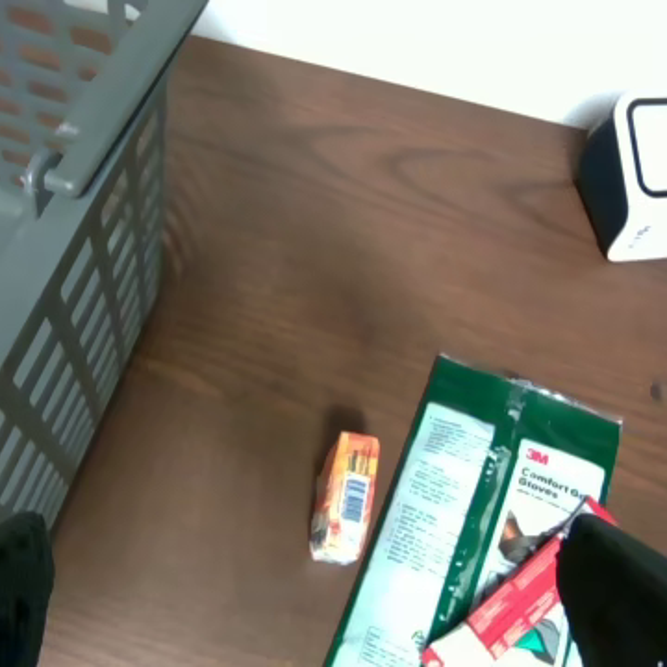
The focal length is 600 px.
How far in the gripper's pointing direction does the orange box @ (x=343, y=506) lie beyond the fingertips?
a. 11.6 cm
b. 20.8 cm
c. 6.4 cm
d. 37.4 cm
b
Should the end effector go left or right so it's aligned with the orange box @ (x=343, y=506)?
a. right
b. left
a
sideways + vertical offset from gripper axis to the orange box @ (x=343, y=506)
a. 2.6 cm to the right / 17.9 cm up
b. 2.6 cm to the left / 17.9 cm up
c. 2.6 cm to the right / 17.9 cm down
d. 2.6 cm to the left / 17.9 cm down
c
